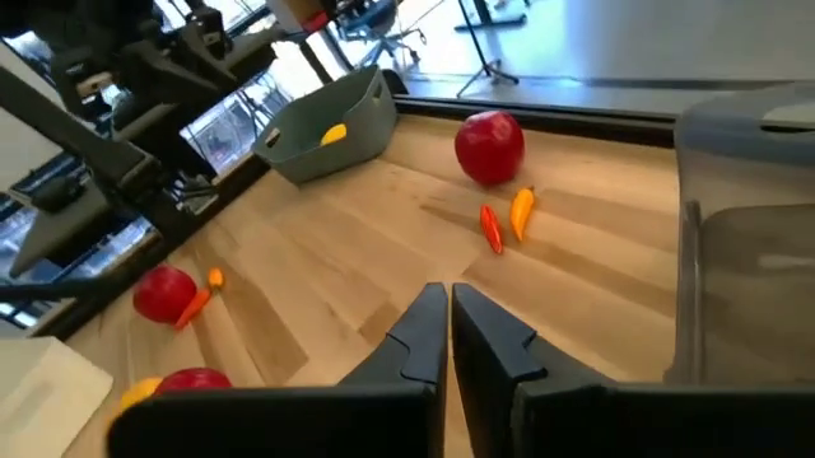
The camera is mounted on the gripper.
The off-center distance of the thin red pepper from the gripper centerline is 0.05 meters to the right.
Laterally, the red fruit at (490, 134) lies away from the gripper tips by 0.06 meters to the right.
Seen from the camera, the red fruit at (490, 134) lies at a depth of 0.37 meters.
